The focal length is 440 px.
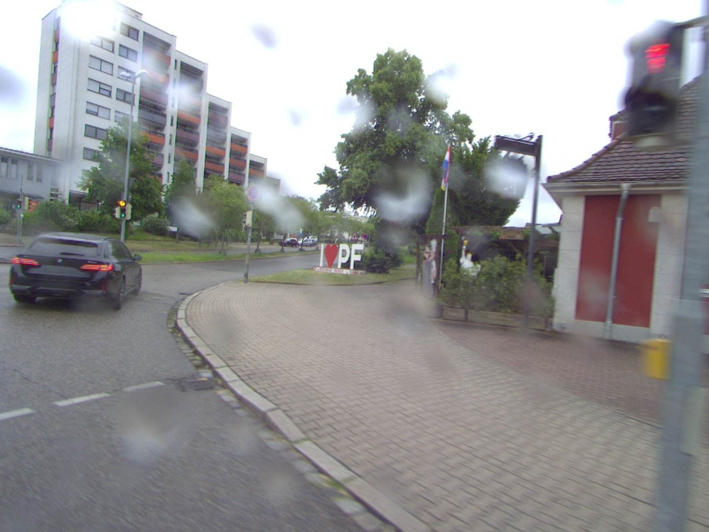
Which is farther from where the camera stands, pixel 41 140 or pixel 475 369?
pixel 41 140

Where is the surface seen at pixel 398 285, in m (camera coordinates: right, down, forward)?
(2.12, 0.92, 20.74)

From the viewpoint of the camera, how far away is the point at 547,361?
22.8 ft

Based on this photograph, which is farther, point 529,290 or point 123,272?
point 529,290

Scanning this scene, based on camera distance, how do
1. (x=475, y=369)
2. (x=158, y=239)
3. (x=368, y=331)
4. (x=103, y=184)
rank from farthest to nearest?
(x=158, y=239), (x=103, y=184), (x=368, y=331), (x=475, y=369)

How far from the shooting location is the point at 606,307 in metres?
9.43

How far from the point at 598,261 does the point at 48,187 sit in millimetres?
59674

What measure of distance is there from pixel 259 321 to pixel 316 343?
255 cm

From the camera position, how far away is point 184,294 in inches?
572

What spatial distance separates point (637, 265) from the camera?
9179 millimetres

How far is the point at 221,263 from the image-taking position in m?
32.9

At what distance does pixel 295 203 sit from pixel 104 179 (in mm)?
19581

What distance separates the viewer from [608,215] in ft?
31.2

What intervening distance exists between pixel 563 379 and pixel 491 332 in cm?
333

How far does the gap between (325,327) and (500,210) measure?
42.2 feet

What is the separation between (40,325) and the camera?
7.57 meters

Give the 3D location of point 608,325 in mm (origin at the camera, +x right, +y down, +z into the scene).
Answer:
(5532, 1250, 9333)

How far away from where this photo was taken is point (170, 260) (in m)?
28.0

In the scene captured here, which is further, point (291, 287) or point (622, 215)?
point (291, 287)

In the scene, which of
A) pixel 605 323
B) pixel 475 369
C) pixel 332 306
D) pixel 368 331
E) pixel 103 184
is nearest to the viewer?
pixel 475 369

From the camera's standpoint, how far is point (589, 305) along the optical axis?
962 cm

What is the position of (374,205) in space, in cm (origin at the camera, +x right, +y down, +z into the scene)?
(149, -430, 3258)

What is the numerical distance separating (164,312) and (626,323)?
408 inches
